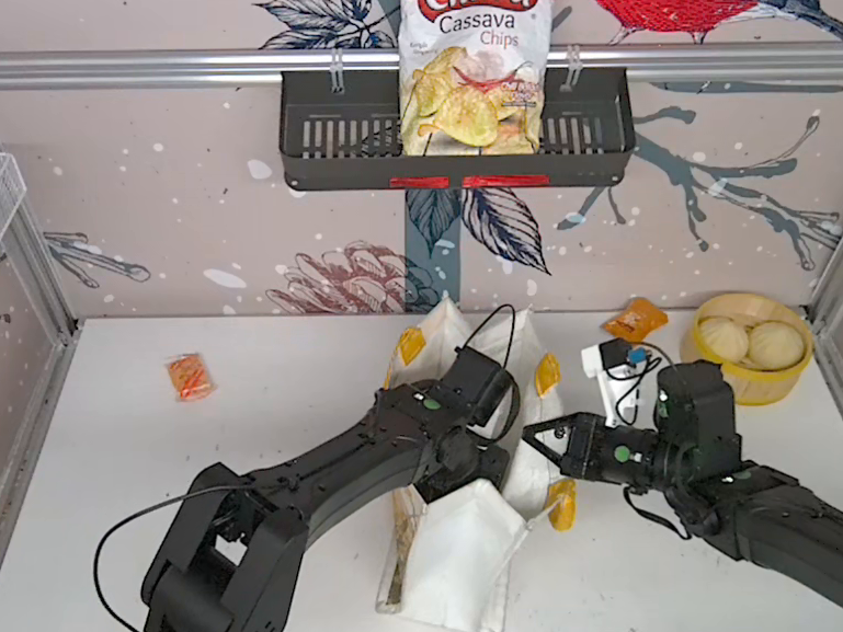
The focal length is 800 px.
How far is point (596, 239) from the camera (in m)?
1.196
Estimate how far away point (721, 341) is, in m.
1.111
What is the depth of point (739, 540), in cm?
65.4
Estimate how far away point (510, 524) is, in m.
0.772
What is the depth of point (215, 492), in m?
0.559
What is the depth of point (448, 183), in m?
0.939
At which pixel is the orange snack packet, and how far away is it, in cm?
(190, 378), 113.7 cm
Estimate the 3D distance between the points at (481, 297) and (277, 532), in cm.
78.4
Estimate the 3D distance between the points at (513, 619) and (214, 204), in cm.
69.7
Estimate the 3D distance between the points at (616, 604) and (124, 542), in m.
0.611
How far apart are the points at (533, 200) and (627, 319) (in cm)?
23.0
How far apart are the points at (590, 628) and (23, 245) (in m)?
0.920
